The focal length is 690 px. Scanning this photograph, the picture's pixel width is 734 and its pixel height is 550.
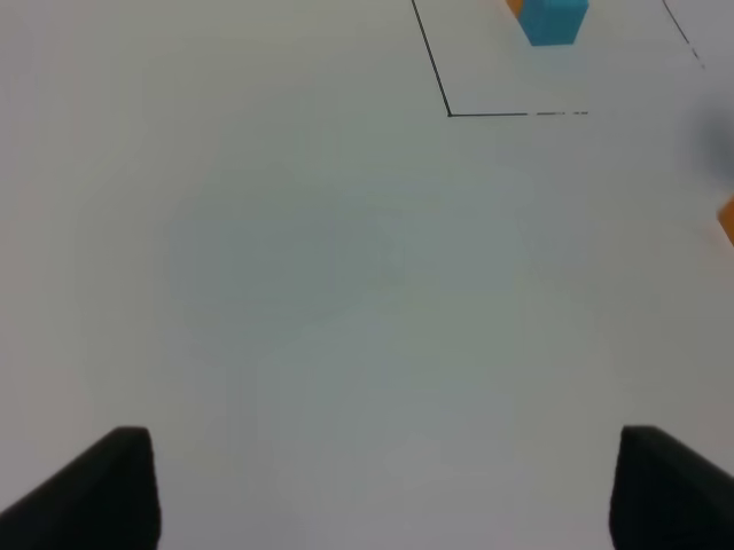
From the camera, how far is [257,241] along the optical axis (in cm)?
41.4

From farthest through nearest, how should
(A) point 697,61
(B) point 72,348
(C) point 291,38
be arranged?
(A) point 697,61 > (C) point 291,38 > (B) point 72,348

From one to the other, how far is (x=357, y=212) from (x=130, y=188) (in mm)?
139

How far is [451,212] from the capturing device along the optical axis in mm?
451

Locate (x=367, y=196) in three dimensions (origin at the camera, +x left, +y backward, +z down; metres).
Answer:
(0.004, -0.450, -0.054)

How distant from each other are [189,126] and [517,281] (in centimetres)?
23.8

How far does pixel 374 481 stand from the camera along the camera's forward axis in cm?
33.6

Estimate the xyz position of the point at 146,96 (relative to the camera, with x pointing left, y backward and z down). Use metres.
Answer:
(0.155, -0.477, -0.124)

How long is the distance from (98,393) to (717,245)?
393mm

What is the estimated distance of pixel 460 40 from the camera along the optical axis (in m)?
0.57

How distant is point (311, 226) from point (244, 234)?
0.04 meters

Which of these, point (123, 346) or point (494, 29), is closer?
point (123, 346)

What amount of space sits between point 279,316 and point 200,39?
25.6 cm

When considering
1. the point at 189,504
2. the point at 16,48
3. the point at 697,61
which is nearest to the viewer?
the point at 189,504

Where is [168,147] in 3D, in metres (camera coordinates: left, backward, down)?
(0.132, -0.451, -0.085)

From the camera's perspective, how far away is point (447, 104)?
0.52 m

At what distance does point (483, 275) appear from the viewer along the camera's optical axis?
0.42 metres

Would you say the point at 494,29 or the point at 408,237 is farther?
the point at 494,29

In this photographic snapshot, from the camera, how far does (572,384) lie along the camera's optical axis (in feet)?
1.26

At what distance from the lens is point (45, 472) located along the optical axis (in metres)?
0.32

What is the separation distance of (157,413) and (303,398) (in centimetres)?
7.1

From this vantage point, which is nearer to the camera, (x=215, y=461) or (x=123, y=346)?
(x=215, y=461)

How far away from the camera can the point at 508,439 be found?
0.36 m
